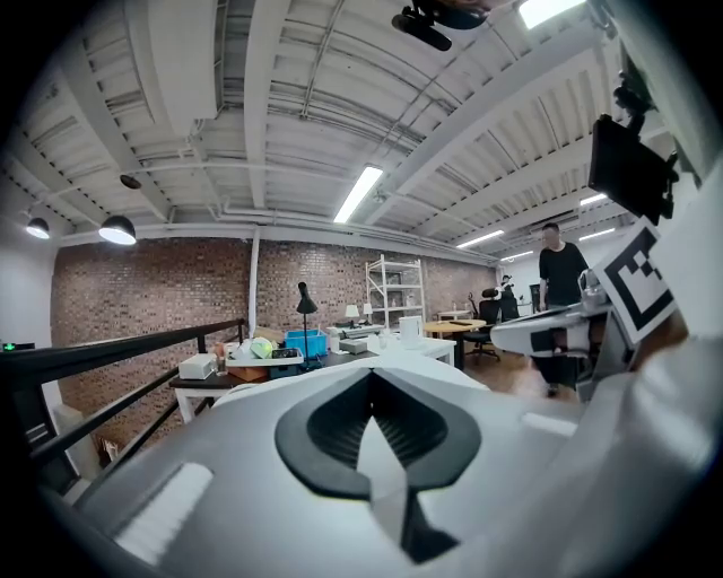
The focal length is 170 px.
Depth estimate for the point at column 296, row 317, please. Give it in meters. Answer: I'd say 2.851 meters.
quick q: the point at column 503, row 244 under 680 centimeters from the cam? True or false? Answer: True.
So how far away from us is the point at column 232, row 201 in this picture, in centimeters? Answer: Looks like 232.9 centimeters.
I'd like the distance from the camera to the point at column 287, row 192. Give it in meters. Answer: I'd estimate 2.453 meters.
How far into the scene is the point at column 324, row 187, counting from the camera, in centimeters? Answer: Approximately 246.9 centimeters.
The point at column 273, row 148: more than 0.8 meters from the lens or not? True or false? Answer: True.
